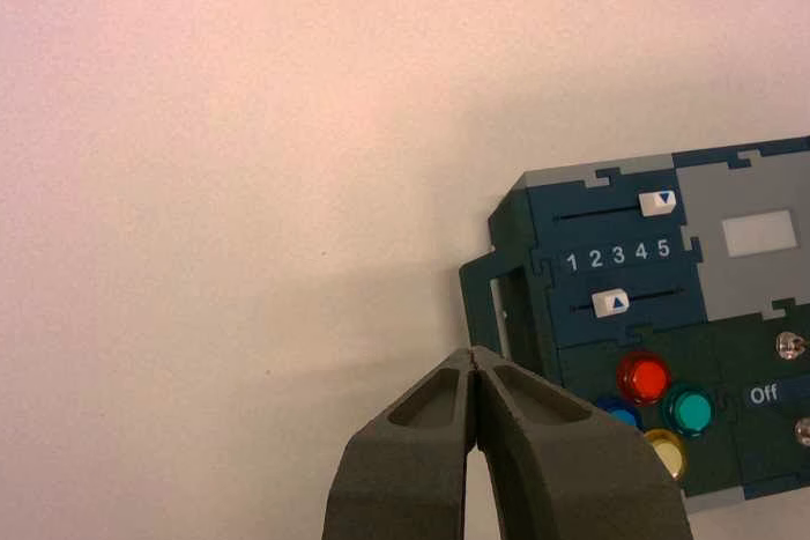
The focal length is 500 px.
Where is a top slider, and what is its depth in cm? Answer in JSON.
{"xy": [659, 202], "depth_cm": 29.7}
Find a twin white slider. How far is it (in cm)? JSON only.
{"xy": [611, 303], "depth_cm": 28.7}
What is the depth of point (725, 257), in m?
0.314
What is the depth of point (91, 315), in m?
0.350
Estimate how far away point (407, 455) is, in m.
0.079
